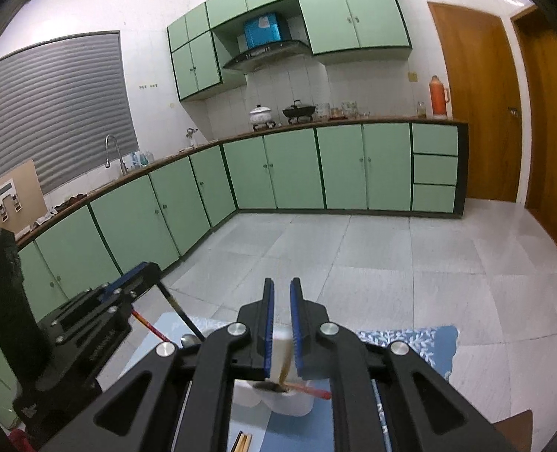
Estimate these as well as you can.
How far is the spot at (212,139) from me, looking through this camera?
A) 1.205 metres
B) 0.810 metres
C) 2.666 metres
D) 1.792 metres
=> C)
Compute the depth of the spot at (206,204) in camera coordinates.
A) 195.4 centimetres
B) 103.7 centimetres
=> A)
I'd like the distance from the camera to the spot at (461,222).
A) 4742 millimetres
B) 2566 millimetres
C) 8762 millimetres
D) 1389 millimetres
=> D)
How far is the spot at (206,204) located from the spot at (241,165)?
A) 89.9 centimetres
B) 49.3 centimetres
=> B)
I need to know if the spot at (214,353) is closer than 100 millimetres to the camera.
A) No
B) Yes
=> B)
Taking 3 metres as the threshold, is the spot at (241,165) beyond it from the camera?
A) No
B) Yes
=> A)
